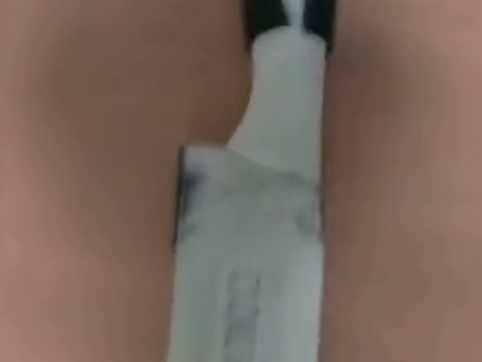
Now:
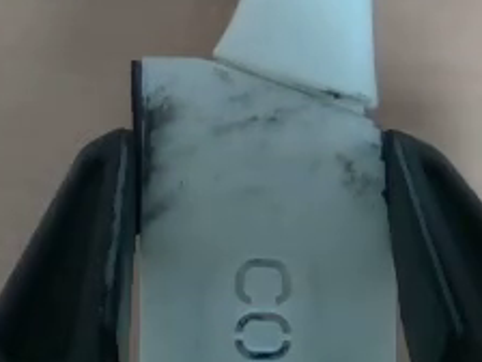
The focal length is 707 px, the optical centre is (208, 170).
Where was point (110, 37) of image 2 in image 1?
[172, 116]
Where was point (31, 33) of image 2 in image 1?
[118, 111]
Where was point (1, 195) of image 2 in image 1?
[93, 219]
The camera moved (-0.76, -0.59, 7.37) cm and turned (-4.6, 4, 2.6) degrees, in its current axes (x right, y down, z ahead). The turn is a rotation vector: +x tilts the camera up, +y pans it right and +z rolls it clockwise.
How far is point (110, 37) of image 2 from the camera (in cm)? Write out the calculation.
Same point in image 1: (172, 116)
Lens distortion: small
Corrected for the turn = (172, 116) rotated by (4.6, -4, -2.6) degrees = (118, 61)
Shift in y = 61 − 37 = 24 px
Pixels from centre = 61 − 170 = -109 px
Depth = (focal length × move down − pixels from centre × move ahead) / shift = (707 × (-0.59) − (-109) × 7.37) / 24 = (-417.13 − (-803.33)) / 24 = 386.2 / 24 = 16.1 cm
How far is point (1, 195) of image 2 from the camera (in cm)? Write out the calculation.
Same point in image 1: (93, 219)
Lens distortion: small
Corrected for the turn = (93, 219) rotated by (4.6, -4, -2.6) degrees = (43, 169)
Shift in x = 43 − 1 = 42 px
Pixels from centre = 43 − 208 = -165 px
Depth = (focal length × move right − pixels from centre × move ahead) / shift = (707 × (-0.76) − (-165) × 7.37) / 42 = (-537.32 − (-1216.05)) / 42 = 678.73 / 42 = 16.2 cm
